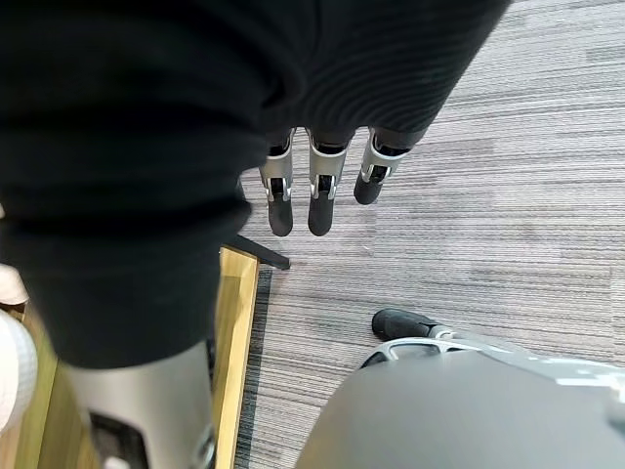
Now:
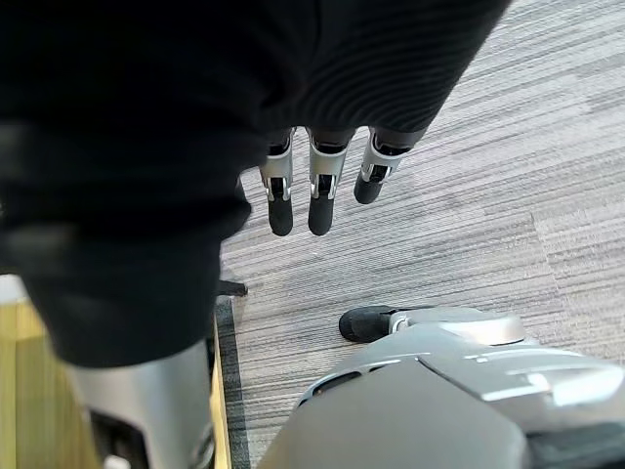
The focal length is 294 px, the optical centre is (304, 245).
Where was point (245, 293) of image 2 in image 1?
[287, 268]
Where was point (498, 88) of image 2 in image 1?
[613, 126]
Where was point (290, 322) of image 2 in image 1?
[323, 308]
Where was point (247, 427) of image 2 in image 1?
[259, 392]
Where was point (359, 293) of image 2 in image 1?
[401, 300]
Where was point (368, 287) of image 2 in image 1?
[411, 296]
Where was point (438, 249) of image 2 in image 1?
[499, 279]
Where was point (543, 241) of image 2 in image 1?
[614, 301]
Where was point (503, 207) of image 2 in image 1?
[582, 254]
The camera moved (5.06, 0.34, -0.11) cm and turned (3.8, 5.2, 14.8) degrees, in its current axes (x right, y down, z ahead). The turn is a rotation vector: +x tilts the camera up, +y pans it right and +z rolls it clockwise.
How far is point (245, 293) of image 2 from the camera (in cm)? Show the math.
Same point in image 1: (287, 268)
Lens distortion: small
With the camera's turn undone = (287, 268) rotated by (-3.8, -5.2, -14.8) degrees = (269, 295)
Parallax in x = 269 - 245 = 24 px
Pixels from centre = 269 - 304 = -35 px
Depth = (focal length · move right - pixels from centre · move ahead) / parallax = (294 · 5.06 - (-35) · (-0.11)) / 24 = (1487.64 - 3.85) / 24 = 1483.79 / 24 = 61.8 cm
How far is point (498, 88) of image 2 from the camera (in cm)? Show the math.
Same point in image 1: (613, 126)
Lens distortion: too large to triangulate
Depth by eye ≈ 53.2 cm
